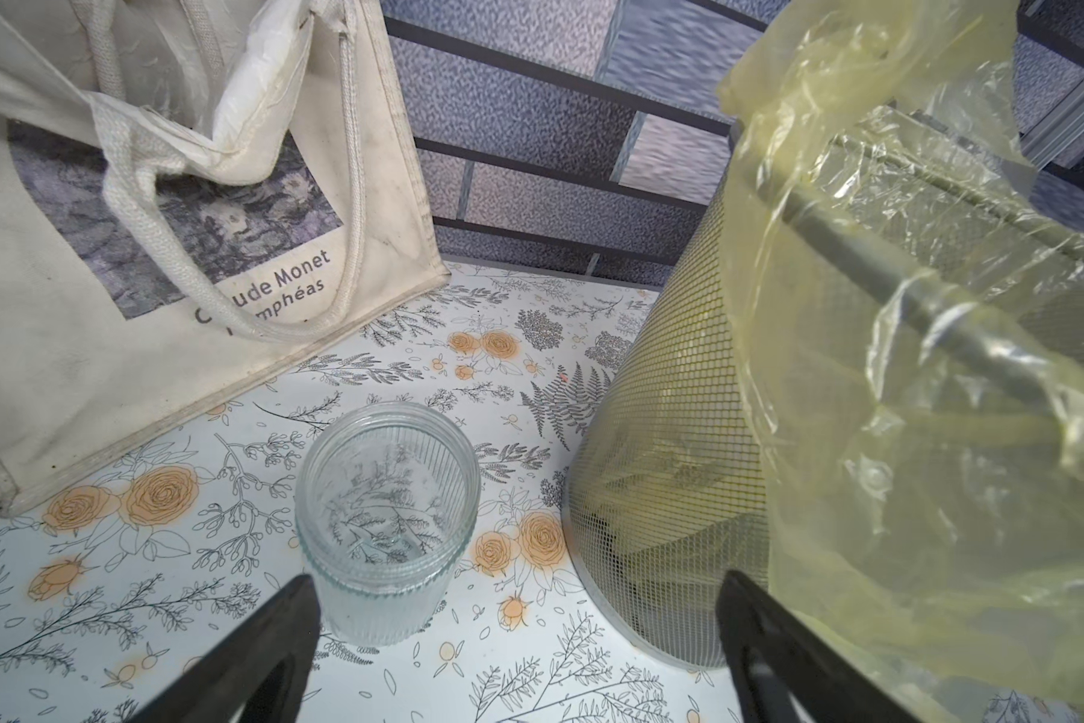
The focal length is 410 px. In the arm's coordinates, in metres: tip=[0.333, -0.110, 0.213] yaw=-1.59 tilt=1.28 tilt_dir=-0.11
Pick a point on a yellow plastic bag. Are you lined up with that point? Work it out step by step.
Yellow plastic bag: pixel (906, 287)
Spot straight below the gripper: (419, 715)
Gap right in the image ≈ 0.087 m
Gap up in the image ≈ 0.053 m
Image right, in the arm's axes = (cos(yaw), sin(yaw)) = (cos(-1.59), sin(-1.59)) = (-0.019, -1.000)
Image up, in the arm's axes = (-sin(yaw), cos(yaw)) = (1.000, -0.019)
Move = gap right · image right + gap up · image up = 0.087 · (-0.019, -1.000) + 0.053 · (1.000, -0.019) = (0.051, -0.088) m
Target = tip + move = (0.333, -0.110) + (0.051, -0.088) = (0.384, -0.198) m
Distance to move = √(0.051² + (-0.088)²) = 0.102 m
Lined up (within 0.02 m)? 0.102 ≥ 0.02, so no
